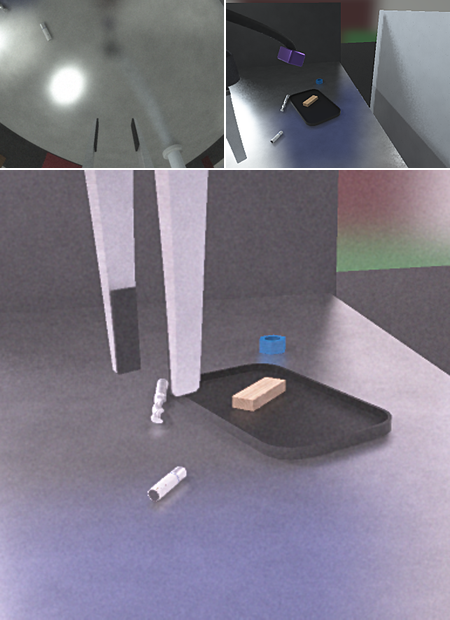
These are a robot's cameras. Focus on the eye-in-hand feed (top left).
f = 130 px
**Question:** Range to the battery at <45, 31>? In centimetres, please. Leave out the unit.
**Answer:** 23.1

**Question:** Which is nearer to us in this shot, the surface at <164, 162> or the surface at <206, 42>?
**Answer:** surface at <206, 42>

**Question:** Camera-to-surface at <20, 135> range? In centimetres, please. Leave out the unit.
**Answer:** 40.0

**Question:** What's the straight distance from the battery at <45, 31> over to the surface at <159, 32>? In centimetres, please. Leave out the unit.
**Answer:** 24.3

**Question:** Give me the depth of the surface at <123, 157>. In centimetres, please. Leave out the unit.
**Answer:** 44.9

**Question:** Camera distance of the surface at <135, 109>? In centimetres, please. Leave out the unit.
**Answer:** 33.8

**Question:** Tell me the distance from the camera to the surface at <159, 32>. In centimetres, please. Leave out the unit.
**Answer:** 24.8

